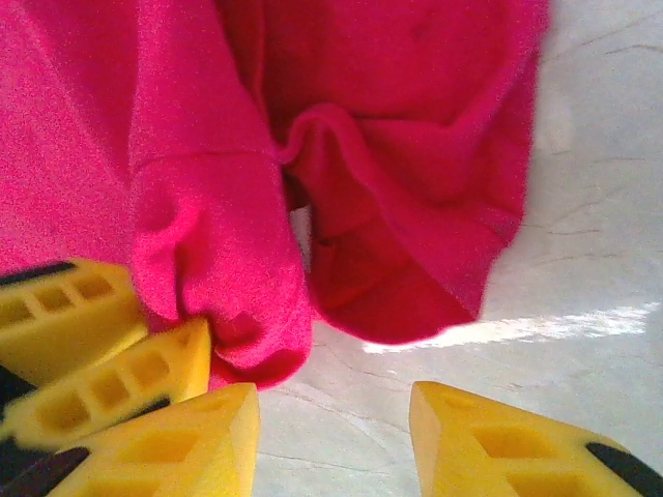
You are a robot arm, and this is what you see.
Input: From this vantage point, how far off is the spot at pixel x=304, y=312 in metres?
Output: ~0.138 meters
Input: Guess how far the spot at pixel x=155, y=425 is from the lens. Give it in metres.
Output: ~0.072 meters
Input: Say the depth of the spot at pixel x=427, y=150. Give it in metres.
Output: ~0.117 meters
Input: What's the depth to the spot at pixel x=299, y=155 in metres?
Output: ~0.132 meters
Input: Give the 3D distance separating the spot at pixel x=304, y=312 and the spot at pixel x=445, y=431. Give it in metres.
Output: ~0.076 meters
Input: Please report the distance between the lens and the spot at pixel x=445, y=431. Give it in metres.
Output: ~0.068 meters
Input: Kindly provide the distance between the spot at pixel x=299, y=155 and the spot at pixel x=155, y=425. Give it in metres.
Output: ~0.089 meters
